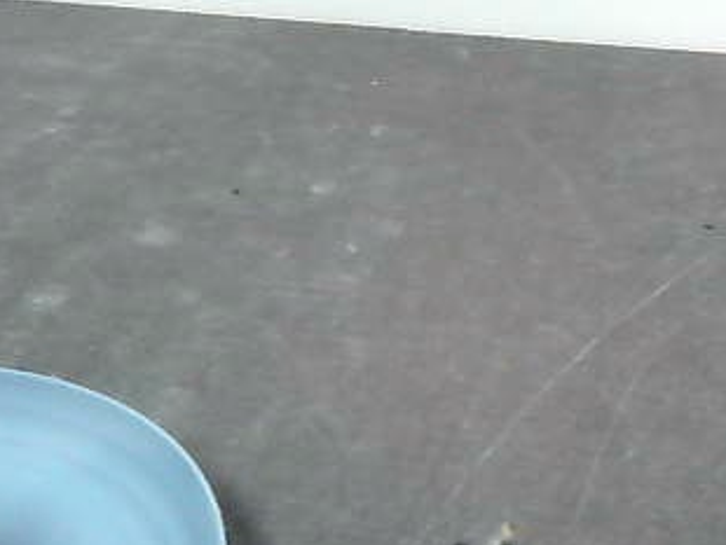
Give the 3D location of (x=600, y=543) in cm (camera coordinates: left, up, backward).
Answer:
(-7.0, -8.0, -30.2)

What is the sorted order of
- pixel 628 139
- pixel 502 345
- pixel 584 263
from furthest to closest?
1. pixel 628 139
2. pixel 584 263
3. pixel 502 345

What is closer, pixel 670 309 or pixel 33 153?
pixel 670 309

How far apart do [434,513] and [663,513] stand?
0.071 metres

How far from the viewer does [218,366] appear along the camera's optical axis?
386mm

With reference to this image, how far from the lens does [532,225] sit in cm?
48.7

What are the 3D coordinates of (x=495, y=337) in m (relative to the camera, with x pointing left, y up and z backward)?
(-0.051, -0.025, -0.402)

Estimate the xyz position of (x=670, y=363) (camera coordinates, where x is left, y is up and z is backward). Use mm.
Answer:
(-115, -34, -385)

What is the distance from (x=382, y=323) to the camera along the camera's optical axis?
41.0cm

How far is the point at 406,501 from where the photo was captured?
1.051ft

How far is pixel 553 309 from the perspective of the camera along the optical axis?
0.420 meters

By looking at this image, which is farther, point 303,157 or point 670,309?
point 303,157

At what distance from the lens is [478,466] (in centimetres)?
33.5

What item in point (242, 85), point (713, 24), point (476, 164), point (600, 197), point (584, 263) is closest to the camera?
point (584, 263)

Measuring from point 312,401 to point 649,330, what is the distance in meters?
0.137

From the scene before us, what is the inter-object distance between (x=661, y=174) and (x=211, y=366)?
274mm

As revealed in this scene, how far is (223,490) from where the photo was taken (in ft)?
1.071

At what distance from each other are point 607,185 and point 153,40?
1.083ft

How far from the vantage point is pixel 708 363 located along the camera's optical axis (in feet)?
1.262

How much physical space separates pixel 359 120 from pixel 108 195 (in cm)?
15.6

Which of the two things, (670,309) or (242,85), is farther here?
(242,85)

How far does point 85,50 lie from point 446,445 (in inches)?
17.49

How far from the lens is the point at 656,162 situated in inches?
21.83
